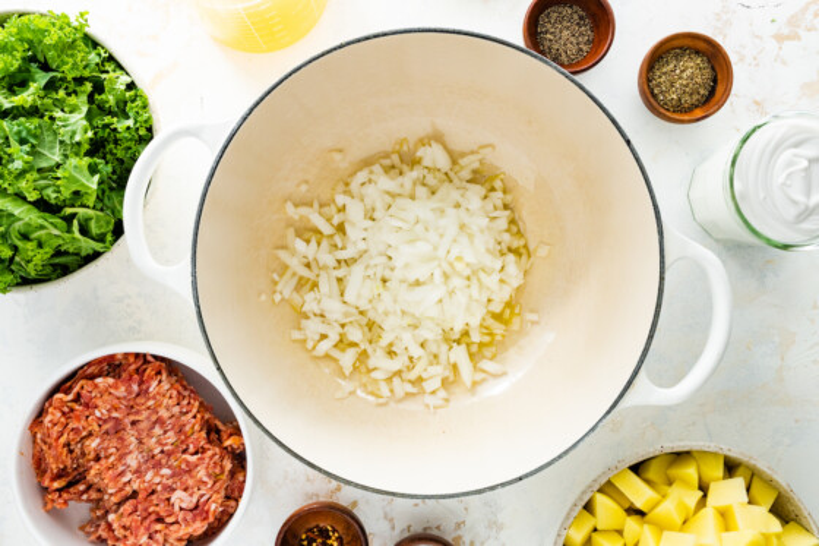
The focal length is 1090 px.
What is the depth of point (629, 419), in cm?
67.1
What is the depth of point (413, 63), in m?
0.61
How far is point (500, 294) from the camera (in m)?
0.66
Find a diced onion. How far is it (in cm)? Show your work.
Position in the image: (408, 273)
Edges: (344, 393), (487, 147)
Size in the image = √((487 - 344)² + (393 - 147)²) = 285 px
Actual size ≈ 17.0 cm
Depth = focal length × actual size / size in the image = 1090 × 17.0 / 285 = 65.0 cm
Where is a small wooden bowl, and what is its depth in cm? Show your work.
Position in the image: (712, 57)
Edges: (641, 97), (730, 59)
Size in the image = √((730 - 641)² + (97 - 59)²) = 97 px
Actual size ≈ 5.7 cm
Depth = focal length × actual size / size in the image = 1090 × 5.7 / 97 = 64.1 cm
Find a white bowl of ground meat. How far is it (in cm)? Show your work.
Position in the image: (132, 453)
Edges: (12, 464), (246, 444)
Size in the image = √((246 - 12)² + (464 - 444)²) = 235 px
Actual size ≈ 13.8 cm
Depth = focal length × actual size / size in the image = 1090 × 13.8 / 235 = 64.0 cm
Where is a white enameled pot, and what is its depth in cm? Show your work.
Position in the image: (550, 205)
Edges: (133, 174), (726, 337)
Size in the image = √((726 - 133)² + (337 - 174)²) = 615 px
Actual size ≈ 35.3 cm
Depth = focal length × actual size / size in the image = 1090 × 35.3 / 615 = 62.6 cm
